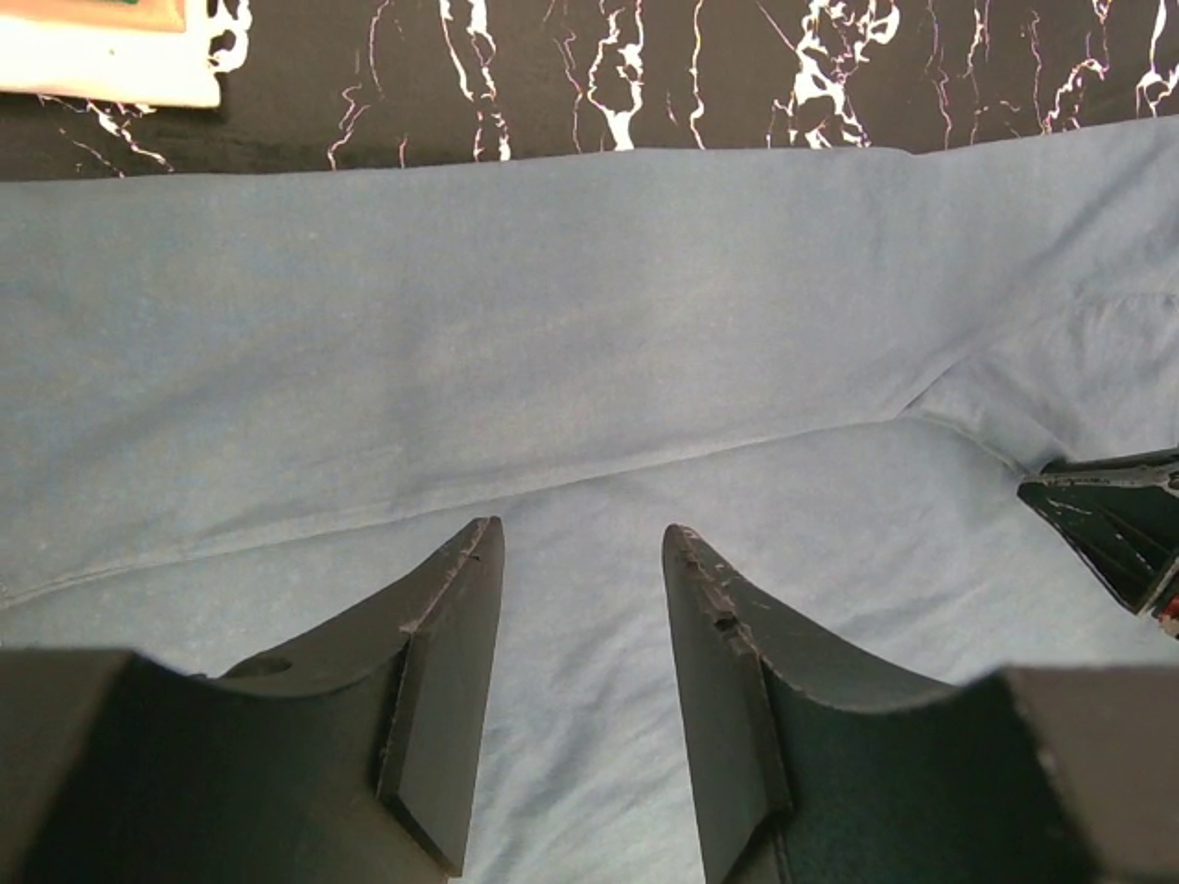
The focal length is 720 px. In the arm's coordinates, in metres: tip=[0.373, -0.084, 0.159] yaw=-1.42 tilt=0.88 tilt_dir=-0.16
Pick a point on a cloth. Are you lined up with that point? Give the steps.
Cloth: pixel (807, 358)
Where the gripper would land if it went straight down: (460, 483)
Gap right in the image ≈ 0.160 m
Gap up in the image ≈ 0.056 m
Image right, in the arm's axes = (cos(yaw), sin(yaw)) = (cos(-1.42), sin(-1.42)) = (0.150, -0.989)
Image up, in the arm's axes = (-sin(yaw), cos(yaw)) = (0.989, 0.150)
Move = gap right · image right + gap up · image up = 0.160 · (0.150, -0.989) + 0.056 · (0.989, 0.150) = (0.079, -0.150) m
New position = tip + move = (0.373, -0.084) + (0.079, -0.150) = (0.452, -0.234) m
Distance to move = √(0.079² + (-0.150)²) = 0.170 m
Lined up (within 0.02 m)? 0.170 ≥ 0.02, so no
